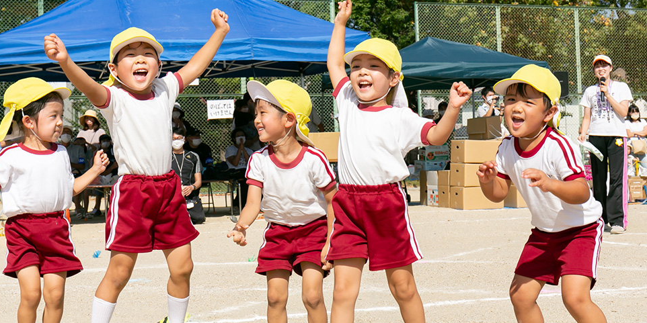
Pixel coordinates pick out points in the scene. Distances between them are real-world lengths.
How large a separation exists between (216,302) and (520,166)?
2.75 metres

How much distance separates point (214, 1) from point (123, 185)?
856 centimetres

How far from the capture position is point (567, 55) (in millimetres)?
19303

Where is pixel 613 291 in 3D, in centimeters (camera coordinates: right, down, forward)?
(234, 105, 565)

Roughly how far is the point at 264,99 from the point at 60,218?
1432 millimetres

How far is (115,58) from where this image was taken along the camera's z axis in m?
4.30

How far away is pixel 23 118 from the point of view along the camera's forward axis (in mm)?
4244

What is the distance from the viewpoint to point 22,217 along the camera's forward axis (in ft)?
13.7

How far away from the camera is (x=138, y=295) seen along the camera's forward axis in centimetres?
579

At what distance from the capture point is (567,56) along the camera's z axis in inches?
761

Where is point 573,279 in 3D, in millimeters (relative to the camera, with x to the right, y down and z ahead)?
(1300, 616, 3649)

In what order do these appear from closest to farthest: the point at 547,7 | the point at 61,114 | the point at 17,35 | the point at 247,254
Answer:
the point at 61,114 < the point at 247,254 < the point at 17,35 < the point at 547,7

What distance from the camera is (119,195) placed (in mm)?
4150

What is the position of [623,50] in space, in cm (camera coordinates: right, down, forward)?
(867, -323, 2031)

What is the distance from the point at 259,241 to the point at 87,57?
13.4 feet

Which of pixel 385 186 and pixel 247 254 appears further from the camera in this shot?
pixel 247 254

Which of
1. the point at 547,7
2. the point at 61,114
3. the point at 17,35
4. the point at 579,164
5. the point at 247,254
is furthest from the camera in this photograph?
the point at 547,7

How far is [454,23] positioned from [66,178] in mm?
15147

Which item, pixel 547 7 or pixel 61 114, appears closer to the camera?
pixel 61 114

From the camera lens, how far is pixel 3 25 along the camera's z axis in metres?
16.7

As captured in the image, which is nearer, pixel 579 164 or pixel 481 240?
pixel 579 164

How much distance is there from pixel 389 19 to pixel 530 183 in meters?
24.9

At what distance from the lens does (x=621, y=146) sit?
29.2 ft
